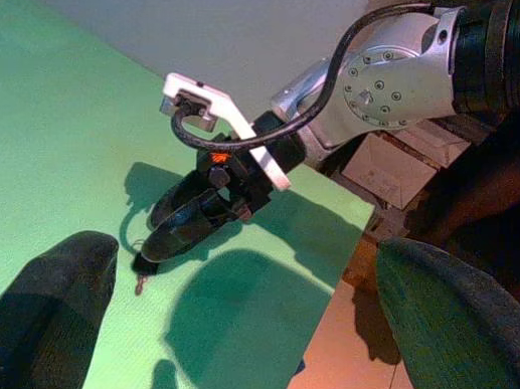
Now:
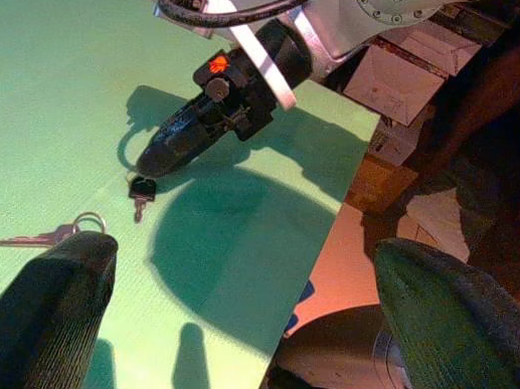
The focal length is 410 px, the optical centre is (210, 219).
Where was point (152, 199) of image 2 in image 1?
[153, 275]
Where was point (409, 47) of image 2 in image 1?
[404, 138]
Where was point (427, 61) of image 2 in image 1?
[421, 152]
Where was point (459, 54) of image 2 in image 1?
[450, 149]
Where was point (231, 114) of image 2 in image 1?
[234, 205]
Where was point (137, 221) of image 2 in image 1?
[137, 294]
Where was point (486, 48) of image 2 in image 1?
[475, 146]
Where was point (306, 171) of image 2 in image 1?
[301, 255]
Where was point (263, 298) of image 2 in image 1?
[252, 380]
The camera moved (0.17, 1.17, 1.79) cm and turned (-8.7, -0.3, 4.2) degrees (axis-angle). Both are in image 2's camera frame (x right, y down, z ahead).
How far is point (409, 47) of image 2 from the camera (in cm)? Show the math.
Same point in image 1: (404, 138)
Lens distortion: small
Without the rotation = (404, 138) rotated by (8.7, 0.3, -4.2) degrees = (407, 55)
Disparity in y = 55 − 47 = 8 px, too small to triangulate
Estimated depth ≈ 83.7 cm
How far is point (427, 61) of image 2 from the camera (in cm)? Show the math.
Same point in image 1: (421, 152)
Lens distortion: small
Without the rotation = (421, 152) rotated by (8.7, 0.3, -4.2) degrees = (424, 69)
Disparity in y = 69 − 61 = 8 px, too small to triangulate
Estimated depth ≈ 84.1 cm
